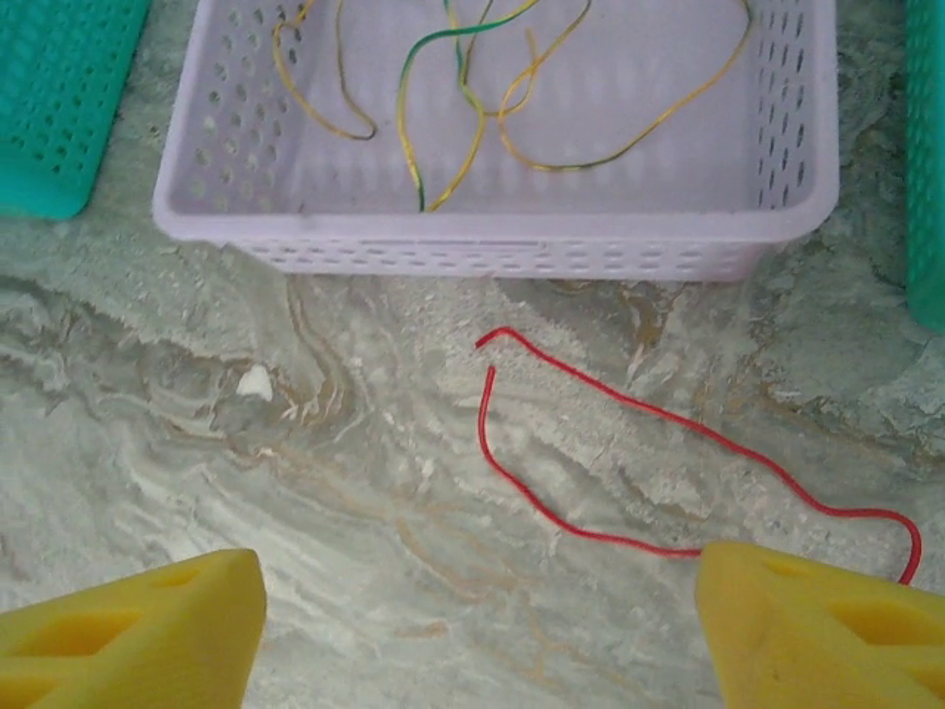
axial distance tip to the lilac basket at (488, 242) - 134 mm
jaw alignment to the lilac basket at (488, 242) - 4 mm to the right, then 20 mm up
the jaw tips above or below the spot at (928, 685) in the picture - above
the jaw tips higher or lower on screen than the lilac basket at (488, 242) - lower
